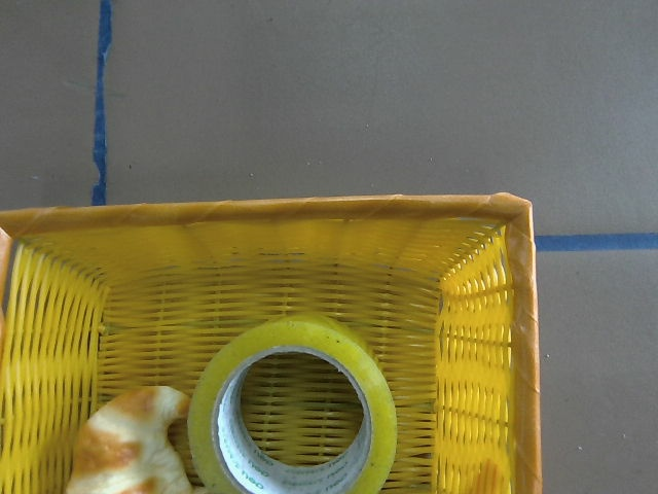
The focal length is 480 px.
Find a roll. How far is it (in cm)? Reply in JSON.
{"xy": [231, 465], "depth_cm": 24.9}
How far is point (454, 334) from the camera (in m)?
0.279
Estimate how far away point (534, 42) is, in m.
0.311
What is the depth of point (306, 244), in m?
0.280
